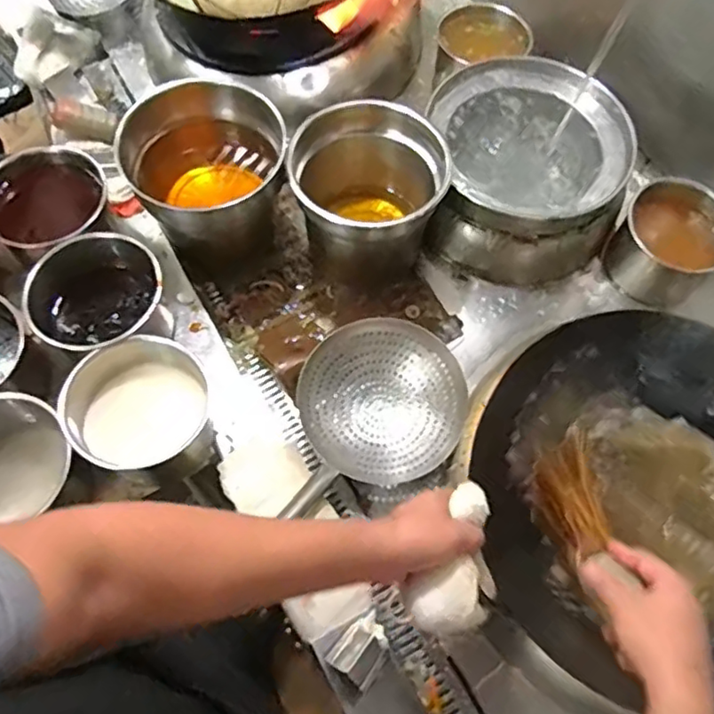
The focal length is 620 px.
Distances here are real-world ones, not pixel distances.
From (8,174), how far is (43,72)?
0.896 feet

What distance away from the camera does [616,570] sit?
56.3 cm

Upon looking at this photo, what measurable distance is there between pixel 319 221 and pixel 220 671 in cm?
62.6

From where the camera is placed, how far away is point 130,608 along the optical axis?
41.2 centimetres

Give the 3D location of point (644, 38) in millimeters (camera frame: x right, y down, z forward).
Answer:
(462, -512, 993)

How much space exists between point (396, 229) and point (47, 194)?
520 mm

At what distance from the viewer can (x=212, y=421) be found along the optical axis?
83.7 cm

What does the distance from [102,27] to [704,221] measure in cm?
111.9

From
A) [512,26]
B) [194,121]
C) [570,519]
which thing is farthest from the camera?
[512,26]

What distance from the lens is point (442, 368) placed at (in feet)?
2.872

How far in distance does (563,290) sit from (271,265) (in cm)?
46.5

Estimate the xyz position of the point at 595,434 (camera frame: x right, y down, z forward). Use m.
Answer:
(0.290, 0.095, 0.752)

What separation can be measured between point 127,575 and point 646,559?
1.439 feet

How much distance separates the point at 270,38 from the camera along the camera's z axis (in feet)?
3.305

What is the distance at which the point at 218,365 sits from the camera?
889 mm

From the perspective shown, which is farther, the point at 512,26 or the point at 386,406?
the point at 512,26

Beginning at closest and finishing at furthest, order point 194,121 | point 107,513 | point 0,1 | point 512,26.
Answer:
1. point 107,513
2. point 194,121
3. point 512,26
4. point 0,1

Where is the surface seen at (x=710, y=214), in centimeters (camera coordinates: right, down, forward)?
(51.7, -20.8, 90.3)

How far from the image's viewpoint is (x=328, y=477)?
79.4 cm

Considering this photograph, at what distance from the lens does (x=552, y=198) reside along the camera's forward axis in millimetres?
898

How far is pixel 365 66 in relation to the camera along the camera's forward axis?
3.493 feet

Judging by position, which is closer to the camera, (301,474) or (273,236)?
(301,474)

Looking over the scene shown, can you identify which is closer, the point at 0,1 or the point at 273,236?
the point at 273,236
